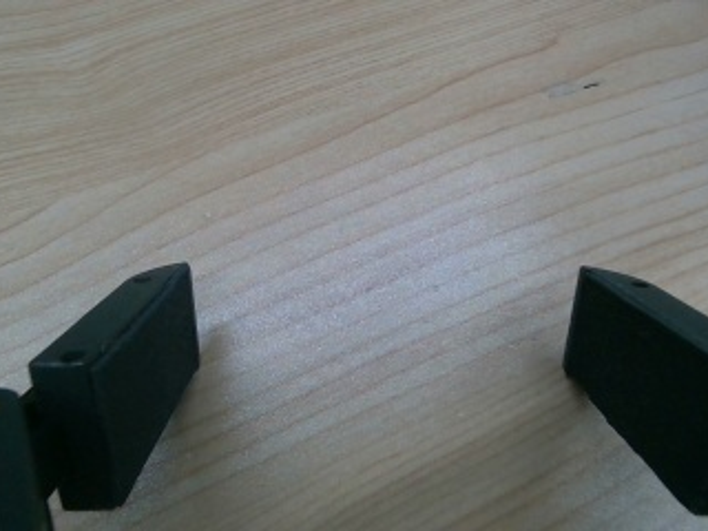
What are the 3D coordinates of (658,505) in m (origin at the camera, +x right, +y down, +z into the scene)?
(0.058, 0.046, 0.093)

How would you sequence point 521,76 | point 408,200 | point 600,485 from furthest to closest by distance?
point 521,76 → point 408,200 → point 600,485

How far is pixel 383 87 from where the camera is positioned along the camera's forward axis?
143mm

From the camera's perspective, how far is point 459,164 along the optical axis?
0.428ft

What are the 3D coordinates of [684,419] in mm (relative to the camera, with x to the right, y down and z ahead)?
(43, 20, 64)

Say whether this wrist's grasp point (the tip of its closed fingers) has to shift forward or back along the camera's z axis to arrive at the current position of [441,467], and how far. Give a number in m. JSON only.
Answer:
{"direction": "back", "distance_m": 0.019}

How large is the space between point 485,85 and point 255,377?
0.107 m

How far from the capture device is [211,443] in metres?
0.096

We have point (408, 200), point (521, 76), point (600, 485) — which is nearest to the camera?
point (600, 485)

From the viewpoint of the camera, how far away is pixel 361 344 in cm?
10.6

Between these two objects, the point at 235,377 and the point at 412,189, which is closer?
the point at 235,377

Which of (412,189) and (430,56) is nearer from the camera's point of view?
(412,189)

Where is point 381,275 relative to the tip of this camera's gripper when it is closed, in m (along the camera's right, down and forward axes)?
(0.001, -0.005, 0.000)

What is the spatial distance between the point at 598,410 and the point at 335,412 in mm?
55

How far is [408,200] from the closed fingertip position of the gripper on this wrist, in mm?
28

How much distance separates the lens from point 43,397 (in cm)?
6.1

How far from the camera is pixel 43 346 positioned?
0.337 feet

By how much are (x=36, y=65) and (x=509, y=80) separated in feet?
0.473

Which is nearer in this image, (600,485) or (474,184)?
(600,485)

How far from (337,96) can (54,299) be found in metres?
0.092

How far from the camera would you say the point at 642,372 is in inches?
2.80

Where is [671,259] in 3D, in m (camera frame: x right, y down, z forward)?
(0.077, -0.001, 0.119)

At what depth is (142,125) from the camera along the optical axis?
0.133 m

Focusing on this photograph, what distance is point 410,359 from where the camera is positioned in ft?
0.345

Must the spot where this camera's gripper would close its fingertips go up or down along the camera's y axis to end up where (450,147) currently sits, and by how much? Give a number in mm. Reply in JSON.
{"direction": "up", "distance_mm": 40}

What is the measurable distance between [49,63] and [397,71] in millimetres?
106

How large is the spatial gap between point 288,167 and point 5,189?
0.074m
